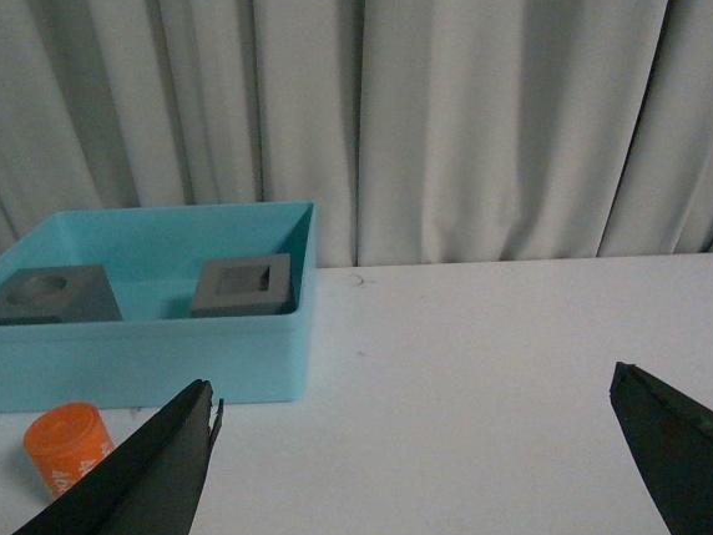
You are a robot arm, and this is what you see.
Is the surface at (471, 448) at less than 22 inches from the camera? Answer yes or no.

Yes.

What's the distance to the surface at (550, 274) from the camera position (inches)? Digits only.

25.0

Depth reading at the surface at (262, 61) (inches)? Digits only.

20.1

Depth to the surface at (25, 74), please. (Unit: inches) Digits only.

20.4

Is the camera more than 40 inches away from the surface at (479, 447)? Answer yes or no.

No.

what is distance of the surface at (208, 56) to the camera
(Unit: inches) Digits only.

19.8

